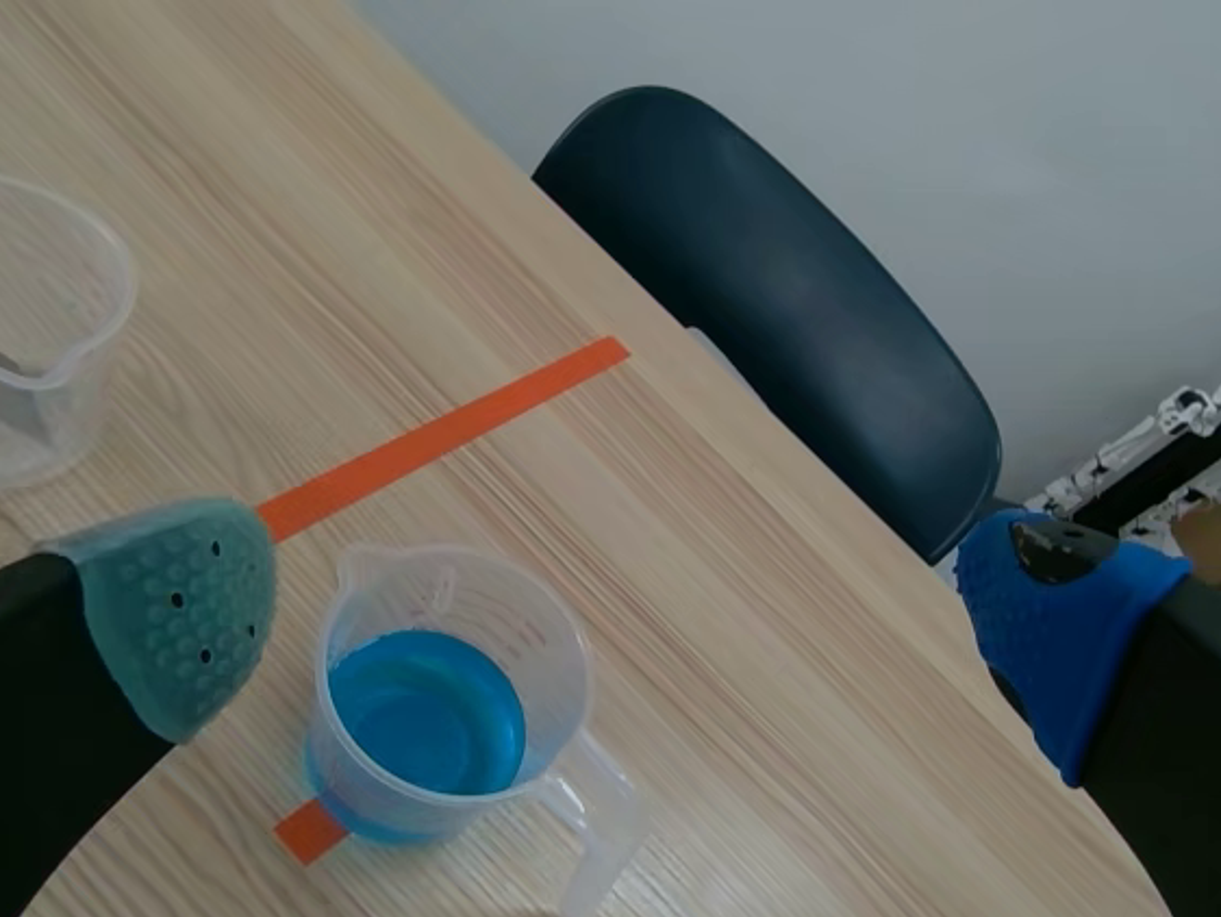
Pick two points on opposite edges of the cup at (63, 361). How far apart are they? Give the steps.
Real span ≈ 10.4 cm
Opposite edges: (63, 198), (63, 468)
Span in pixels = 468 - 198 = 270 px
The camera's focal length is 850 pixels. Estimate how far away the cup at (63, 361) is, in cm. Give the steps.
Distance from the camera = focal length × real span / span in pixels = 850 × 10.4 / 270 = 32.7 cm
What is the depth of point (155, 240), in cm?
42.1
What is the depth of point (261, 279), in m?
0.440
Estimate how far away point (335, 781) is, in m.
0.282
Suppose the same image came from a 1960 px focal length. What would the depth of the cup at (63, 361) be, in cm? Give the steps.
Distance from the camera = focal length × real span / span in pixels = 1960 × 10.4 / 270 = 75.5 cm
